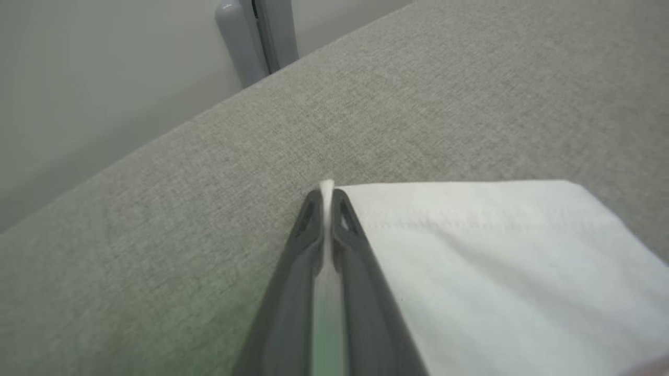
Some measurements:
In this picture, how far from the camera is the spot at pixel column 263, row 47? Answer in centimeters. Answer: 37.4 cm.
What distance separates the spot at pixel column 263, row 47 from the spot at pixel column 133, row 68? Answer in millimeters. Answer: 169 mm.
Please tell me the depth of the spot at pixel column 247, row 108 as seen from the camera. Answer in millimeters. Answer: 128 mm.
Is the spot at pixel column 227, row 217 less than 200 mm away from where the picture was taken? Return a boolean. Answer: True
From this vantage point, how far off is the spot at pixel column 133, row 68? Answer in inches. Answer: 11.7 in.
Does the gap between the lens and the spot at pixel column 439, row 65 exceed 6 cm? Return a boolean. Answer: True
